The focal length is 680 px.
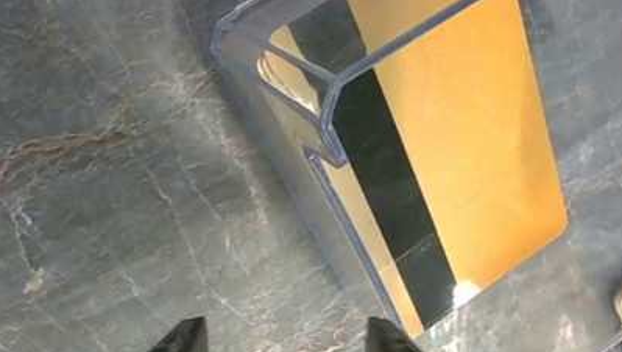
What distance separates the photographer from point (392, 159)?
0.492 ft

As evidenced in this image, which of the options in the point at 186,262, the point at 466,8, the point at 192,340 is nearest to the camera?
the point at 192,340

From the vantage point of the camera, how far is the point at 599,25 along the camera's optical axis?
20.0 cm

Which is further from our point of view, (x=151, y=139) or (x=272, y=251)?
(x=272, y=251)

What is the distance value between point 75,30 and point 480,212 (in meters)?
0.101

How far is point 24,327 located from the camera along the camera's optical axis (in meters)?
0.158

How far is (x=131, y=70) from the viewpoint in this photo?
14.9cm

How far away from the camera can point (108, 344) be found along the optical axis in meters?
0.169

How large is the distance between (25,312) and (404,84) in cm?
10.2

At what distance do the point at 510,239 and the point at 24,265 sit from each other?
0.120 meters

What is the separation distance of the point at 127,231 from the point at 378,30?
7.5 centimetres

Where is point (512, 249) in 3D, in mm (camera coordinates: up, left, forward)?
(-20, -52, 176)

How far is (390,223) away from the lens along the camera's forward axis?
0.515 feet

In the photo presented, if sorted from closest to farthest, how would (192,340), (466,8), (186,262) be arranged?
(192,340)
(466,8)
(186,262)

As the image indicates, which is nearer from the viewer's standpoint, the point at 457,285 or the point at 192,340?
the point at 192,340

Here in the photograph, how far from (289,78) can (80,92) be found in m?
0.045

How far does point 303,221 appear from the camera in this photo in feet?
0.594

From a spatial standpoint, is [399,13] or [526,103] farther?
[526,103]

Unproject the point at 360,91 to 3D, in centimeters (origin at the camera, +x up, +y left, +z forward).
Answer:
(1.7, -1.0, 14.2)

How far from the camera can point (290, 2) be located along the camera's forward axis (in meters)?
0.159

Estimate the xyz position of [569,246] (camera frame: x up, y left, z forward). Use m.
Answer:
(-0.024, -0.087, 0.229)

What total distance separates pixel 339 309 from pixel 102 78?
3.72 inches

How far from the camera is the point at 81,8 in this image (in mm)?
141
